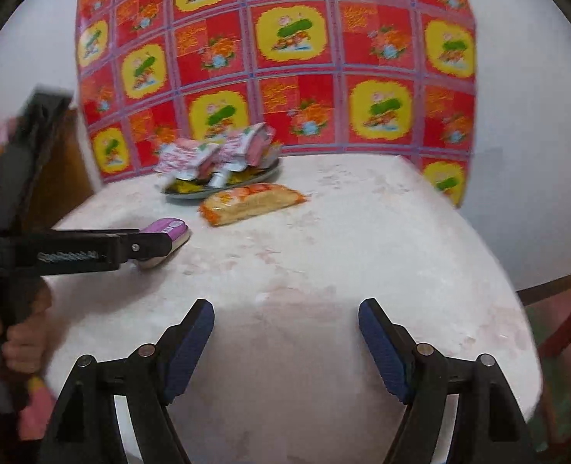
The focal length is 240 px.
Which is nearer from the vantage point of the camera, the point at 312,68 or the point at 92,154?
the point at 312,68

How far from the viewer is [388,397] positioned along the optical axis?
79 mm

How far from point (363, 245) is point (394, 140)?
30.8 cm

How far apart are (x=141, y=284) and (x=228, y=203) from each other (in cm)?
10.5

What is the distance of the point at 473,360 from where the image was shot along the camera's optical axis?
0.08m

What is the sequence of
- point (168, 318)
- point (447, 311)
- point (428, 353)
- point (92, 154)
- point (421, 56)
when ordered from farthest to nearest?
point (92, 154)
point (421, 56)
point (168, 318)
point (447, 311)
point (428, 353)

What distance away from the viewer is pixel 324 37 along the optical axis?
11.32 inches

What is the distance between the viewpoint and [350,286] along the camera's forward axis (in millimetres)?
138

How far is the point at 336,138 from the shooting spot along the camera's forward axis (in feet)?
1.28

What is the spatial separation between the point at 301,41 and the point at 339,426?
1.491 ft

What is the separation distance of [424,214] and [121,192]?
473 millimetres

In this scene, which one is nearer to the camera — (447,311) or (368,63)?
(447,311)

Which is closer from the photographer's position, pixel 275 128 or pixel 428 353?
pixel 428 353

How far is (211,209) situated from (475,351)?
0.738ft

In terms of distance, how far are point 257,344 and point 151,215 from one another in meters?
0.23

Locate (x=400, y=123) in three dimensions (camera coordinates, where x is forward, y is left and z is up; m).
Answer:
(0.358, -0.205, 0.196)

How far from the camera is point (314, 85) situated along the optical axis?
342 millimetres

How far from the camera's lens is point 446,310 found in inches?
4.18

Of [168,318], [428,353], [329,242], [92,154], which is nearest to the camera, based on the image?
[428,353]

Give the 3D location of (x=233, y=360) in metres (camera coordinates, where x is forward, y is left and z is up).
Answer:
(0.105, 0.026, -0.065)

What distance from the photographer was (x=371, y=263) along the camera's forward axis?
15.1 centimetres

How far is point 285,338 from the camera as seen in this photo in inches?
4.49

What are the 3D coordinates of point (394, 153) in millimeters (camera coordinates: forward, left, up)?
(391, -203, 147)
